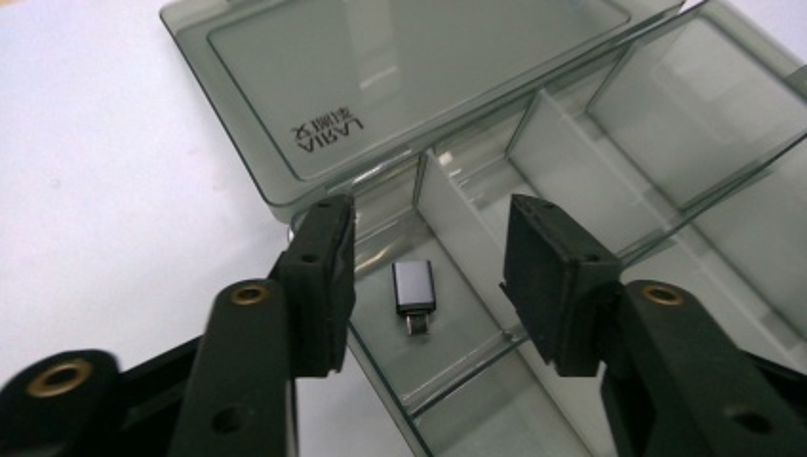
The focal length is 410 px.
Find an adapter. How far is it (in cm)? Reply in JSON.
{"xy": [413, 288], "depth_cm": 14.7}
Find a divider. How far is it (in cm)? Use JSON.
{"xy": [457, 237], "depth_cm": 14.5}
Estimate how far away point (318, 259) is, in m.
0.061
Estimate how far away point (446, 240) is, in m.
0.157
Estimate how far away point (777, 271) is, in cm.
15.2
